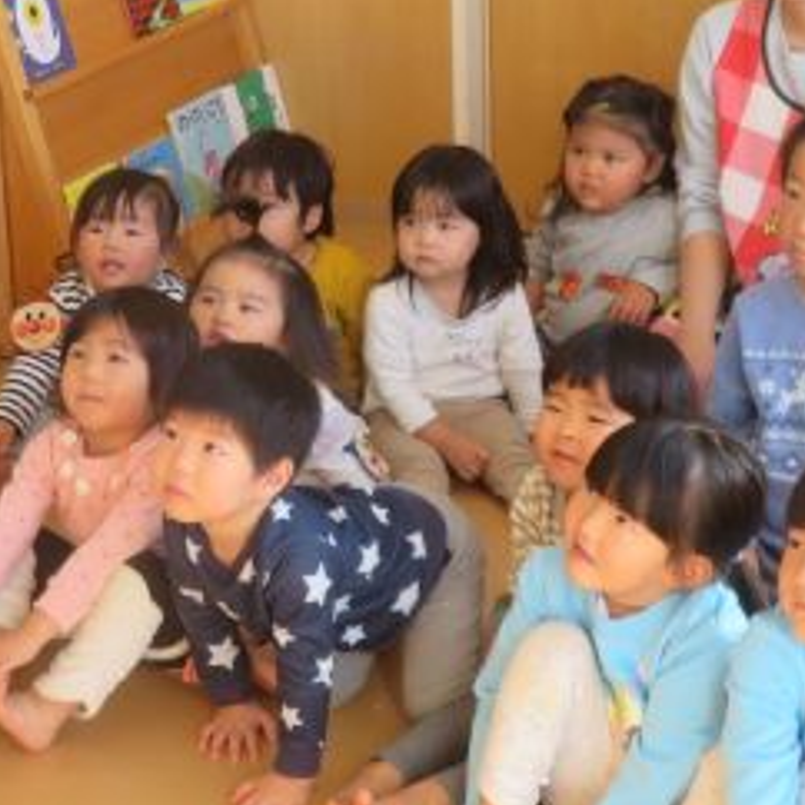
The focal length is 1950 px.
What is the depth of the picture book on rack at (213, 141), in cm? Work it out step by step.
Edges: (207, 90), (207, 214)
True size ≈ 23.2 cm
Size in the image = 214 - 90 = 124 px
Distance = focal length * true size / size in the image = 1950 * 23.2 / 124 = 364.8 cm
